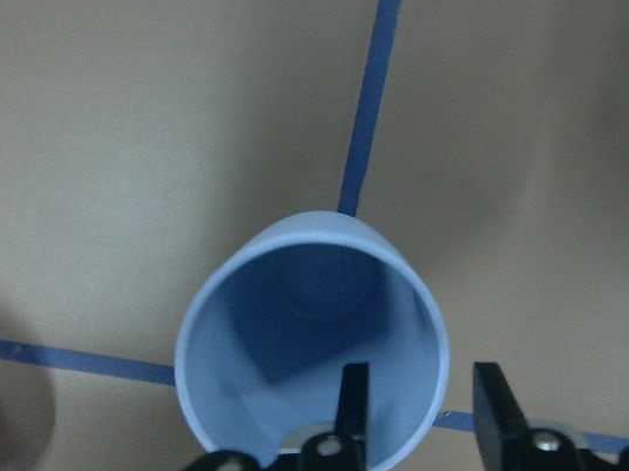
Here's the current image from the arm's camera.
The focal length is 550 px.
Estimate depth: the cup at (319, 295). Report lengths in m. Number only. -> 0.259
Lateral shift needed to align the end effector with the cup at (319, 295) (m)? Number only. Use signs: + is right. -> -0.041
